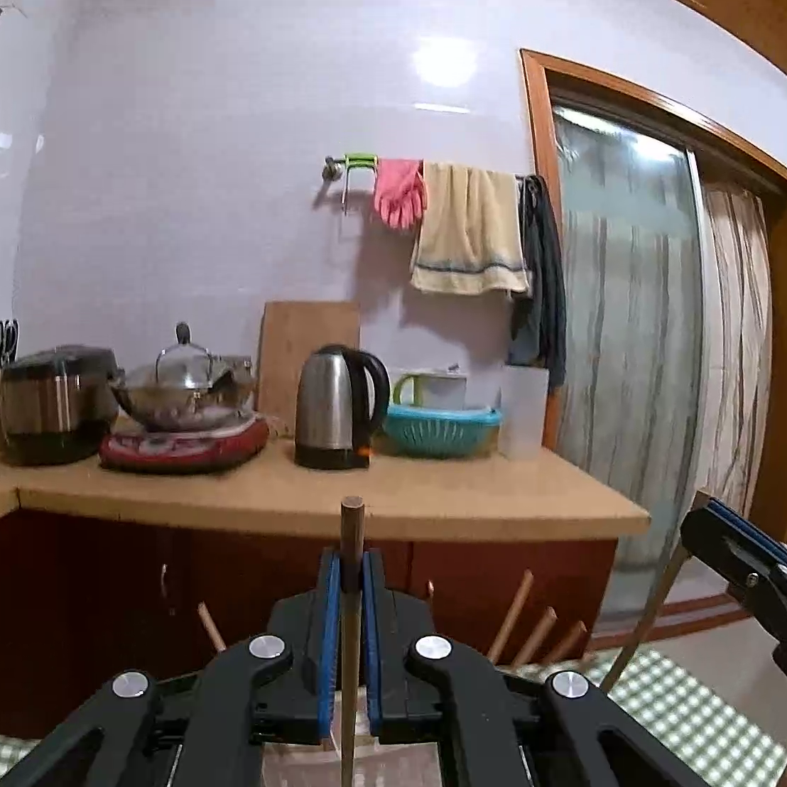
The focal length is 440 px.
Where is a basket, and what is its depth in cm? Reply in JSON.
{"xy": [428, 433], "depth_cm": 89.3}
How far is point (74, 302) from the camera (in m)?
1.10
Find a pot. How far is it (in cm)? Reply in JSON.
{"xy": [192, 388], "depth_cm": 74.7}
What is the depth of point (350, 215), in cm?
104.6
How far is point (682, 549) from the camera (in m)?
0.14
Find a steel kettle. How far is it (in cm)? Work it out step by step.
Pixel: (337, 427)
Edge pixels: (297, 401), (384, 416)
Size in the image = √((384 - 297)² + (416 - 401)²) = 88 px
Physical size ≈ 17.0 cm
Distance from the camera = focal length × physical size / size in the image = 440 × 17.0 / 88 = 85.0 cm
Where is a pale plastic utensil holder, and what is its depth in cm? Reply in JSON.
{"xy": [396, 783], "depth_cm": 28.5}
